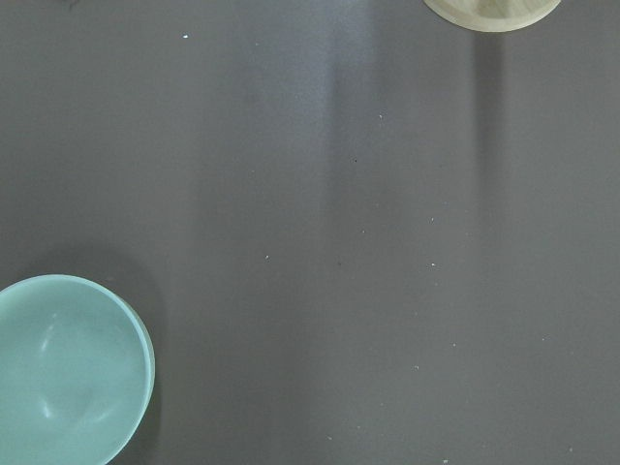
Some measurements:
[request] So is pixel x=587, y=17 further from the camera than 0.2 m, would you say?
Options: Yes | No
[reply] Yes
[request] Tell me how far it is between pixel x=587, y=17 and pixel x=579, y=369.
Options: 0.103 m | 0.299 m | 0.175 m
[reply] 0.299 m
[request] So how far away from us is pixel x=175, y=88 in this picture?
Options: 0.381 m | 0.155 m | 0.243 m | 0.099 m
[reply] 0.381 m
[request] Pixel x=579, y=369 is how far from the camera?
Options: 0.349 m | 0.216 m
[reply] 0.349 m
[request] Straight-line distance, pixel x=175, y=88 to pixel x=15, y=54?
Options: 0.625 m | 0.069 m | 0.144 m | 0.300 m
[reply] 0.144 m
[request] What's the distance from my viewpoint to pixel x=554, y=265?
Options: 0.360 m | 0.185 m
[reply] 0.360 m
